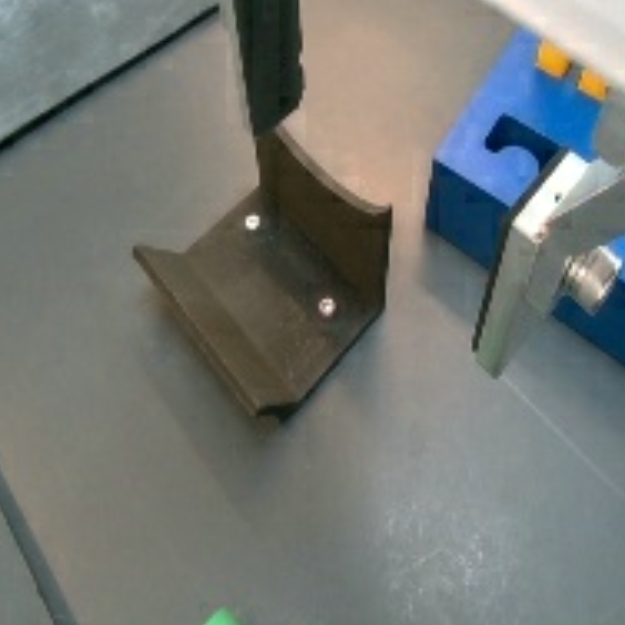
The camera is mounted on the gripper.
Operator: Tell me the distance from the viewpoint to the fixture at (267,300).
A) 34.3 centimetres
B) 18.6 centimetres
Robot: A
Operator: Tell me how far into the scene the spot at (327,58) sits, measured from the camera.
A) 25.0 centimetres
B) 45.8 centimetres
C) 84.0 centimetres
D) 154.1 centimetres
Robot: B
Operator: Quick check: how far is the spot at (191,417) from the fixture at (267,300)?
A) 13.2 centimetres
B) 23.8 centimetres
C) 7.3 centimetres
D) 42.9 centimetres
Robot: C
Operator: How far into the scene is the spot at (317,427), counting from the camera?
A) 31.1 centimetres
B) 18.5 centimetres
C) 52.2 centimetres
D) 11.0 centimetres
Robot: A
